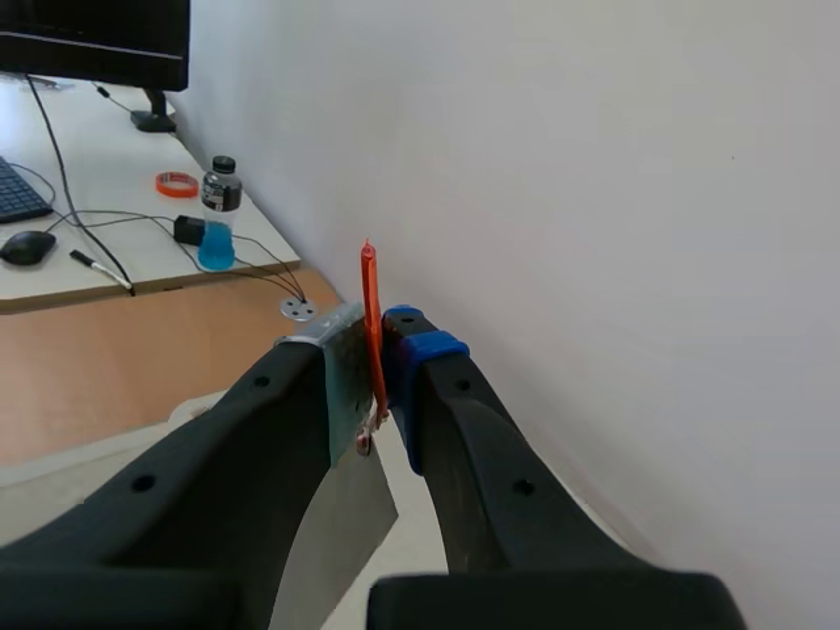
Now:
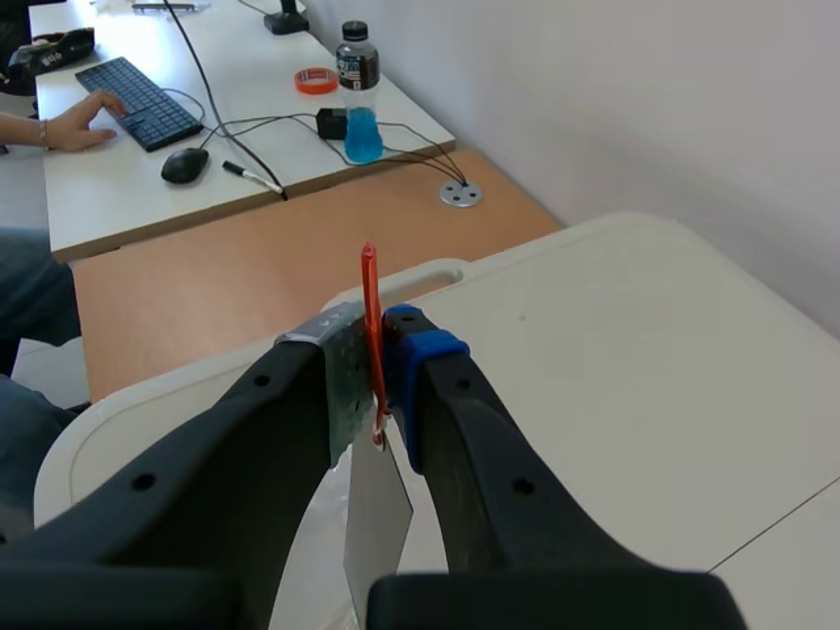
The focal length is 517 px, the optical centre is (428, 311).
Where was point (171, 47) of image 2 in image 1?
[24, 120]
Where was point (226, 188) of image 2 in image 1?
[71, 276]
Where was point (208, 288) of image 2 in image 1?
[39, 375]
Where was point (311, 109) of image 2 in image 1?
[170, 214]
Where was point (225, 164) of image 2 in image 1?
[72, 253]
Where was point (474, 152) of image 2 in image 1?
[314, 273]
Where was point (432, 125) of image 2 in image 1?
[281, 243]
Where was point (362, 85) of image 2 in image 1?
[224, 208]
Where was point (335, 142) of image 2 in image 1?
[189, 247]
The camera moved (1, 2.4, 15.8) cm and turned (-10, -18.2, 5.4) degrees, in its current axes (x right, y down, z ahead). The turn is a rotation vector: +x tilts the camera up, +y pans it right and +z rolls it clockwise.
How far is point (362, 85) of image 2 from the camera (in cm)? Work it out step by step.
Match in image 1: (224, 208)
Lens distortion: small
Corrected for the turn = (224, 208) rotated by (10, 18.2, -5.4) degrees = (380, 133)
Shift in y = 133 - 85 = 48 px
Pixels from centre = 133 - 311 = -178 px
Depth = (focal length * move down - pixels from centre * move ahead) / shift = (517 * 2.4 - (-178) * 15.8) / 48 = (1240.8 - (-2812.4)) / 48 = 4053.2 / 48 = 84.4 cm
